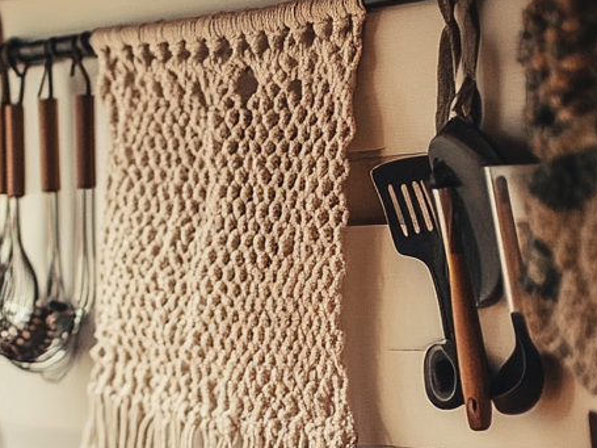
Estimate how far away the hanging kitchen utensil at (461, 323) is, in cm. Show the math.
Opposite edges: (447, 186), (483, 430)
Real size ≈ 22.2 cm
Size in pixels = √((483 − 447)² + (430 − 186)²) = 247 px
Focal length ≈ 1550 px
Distance = focal length × real size ÷ size in pixels = 1550 × 22.2 ÷ 247 = 139.3 cm
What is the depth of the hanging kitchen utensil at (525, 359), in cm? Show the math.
Opposite edges: (513, 168), (518, 413)
Real size ≈ 21.7 cm
Size in pixels = √((518 − 513)² + (413 − 168)²) = 245 px
Distance = focal length × real size ÷ size in pixels = 1550 × 21.7 ÷ 245 = 137.3 cm
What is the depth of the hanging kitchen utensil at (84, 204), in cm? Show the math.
Opposite edges: (80, 60), (79, 348)
Real size ≈ 34.8 cm
Size in pixels = √((80 − 79)² + (348 − 60)²) = 288 px
Distance = focal length × real size ÷ size in pixels = 1550 × 34.8 ÷ 288 = 187.3 cm
